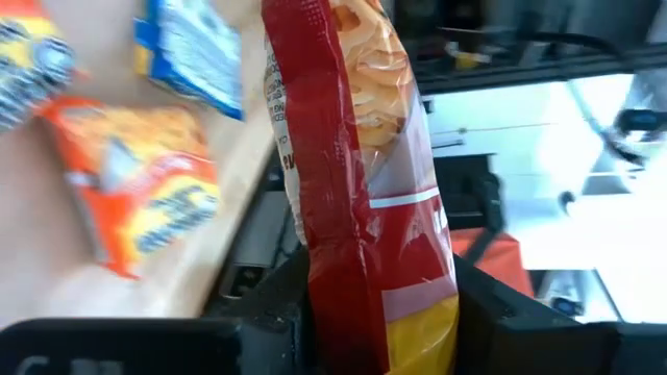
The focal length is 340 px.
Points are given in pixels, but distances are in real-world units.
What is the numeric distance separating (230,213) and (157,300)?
0.150 metres

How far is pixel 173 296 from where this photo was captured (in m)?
0.306

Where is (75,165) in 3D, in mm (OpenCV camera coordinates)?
(-157, -16, 201)

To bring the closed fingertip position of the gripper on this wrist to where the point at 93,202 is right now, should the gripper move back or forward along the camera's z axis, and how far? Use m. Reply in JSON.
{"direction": "forward", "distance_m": 0.100}

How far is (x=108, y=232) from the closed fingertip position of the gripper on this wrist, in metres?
0.188

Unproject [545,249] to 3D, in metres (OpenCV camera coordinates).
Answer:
(1.870, 0.521, 2.994)

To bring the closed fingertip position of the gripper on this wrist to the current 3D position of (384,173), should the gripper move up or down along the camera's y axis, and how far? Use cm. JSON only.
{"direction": "up", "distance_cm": 2.3}

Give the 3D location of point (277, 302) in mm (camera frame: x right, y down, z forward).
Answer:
(-11, 21, 64)

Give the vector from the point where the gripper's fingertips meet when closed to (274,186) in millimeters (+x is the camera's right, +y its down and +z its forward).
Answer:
(-112, -26, 448)

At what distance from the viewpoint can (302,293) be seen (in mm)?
69

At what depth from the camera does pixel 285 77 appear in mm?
68

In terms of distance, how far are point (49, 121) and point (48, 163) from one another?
0.026m

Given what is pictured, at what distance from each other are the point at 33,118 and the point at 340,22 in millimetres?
222

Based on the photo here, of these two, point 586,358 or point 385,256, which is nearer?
point 586,358

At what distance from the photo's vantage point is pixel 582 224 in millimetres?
2967

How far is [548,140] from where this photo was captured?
10.141ft

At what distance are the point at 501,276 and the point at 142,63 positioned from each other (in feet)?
8.420

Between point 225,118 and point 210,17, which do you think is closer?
point 210,17

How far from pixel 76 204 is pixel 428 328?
24.4 centimetres

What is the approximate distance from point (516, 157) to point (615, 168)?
850mm

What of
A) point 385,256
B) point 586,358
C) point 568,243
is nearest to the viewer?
point 586,358

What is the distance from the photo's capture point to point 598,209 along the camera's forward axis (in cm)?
300.8

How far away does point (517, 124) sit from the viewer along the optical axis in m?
3.114

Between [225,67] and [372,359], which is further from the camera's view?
[225,67]

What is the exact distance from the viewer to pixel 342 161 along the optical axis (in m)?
0.066

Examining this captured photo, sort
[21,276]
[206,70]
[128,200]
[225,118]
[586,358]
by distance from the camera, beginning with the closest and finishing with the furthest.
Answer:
[586,358], [21,276], [128,200], [206,70], [225,118]

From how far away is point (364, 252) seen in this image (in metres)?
0.066
